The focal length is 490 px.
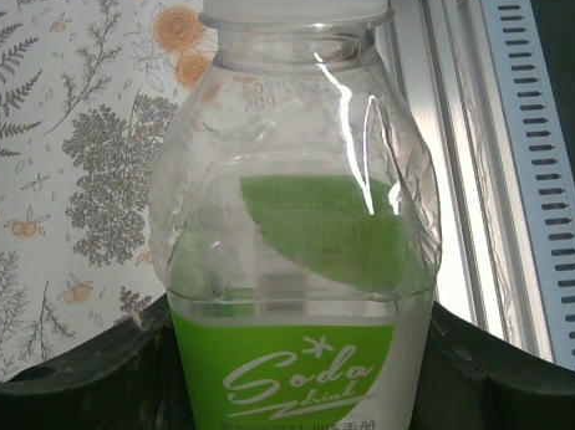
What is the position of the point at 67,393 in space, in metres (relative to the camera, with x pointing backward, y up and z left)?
(-0.061, -0.022, 0.027)

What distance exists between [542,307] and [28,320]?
345 mm

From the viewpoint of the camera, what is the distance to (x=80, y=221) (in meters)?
0.344

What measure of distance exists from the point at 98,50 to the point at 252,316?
1.177ft

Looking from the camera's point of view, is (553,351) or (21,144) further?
(21,144)

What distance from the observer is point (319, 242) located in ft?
0.267

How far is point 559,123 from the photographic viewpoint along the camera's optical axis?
0.357 m

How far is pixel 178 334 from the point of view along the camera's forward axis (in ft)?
0.315

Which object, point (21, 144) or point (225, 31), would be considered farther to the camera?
point (21, 144)

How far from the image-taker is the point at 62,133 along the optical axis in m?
0.362

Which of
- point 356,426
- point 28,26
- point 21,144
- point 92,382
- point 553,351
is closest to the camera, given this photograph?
point 92,382

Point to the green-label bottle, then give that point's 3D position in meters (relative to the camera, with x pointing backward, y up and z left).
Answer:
[296, 296], at (-0.083, -0.014, -0.002)

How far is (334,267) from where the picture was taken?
0.269 ft

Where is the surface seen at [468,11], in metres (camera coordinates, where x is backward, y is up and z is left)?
(-0.384, 0.162, -0.144)

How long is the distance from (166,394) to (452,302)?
10.42 inches

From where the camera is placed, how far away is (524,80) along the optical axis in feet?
1.204

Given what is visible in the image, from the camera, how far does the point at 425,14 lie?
38.8 centimetres
